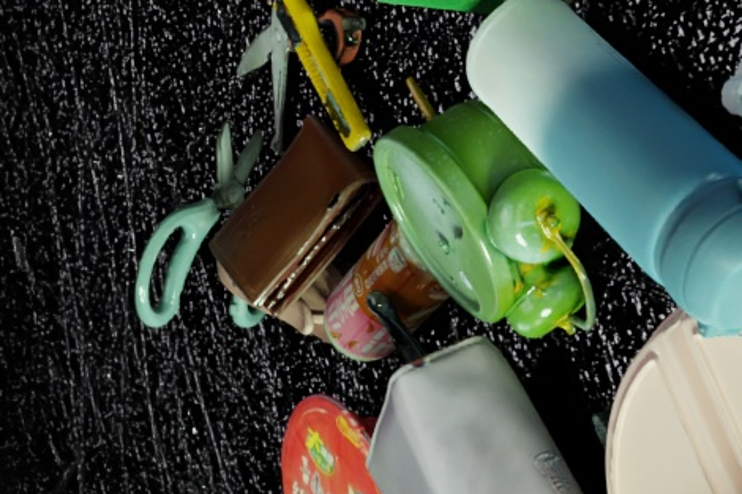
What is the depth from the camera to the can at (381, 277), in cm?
91.1
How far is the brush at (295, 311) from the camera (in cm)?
103.6
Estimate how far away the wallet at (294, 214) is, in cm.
99.3
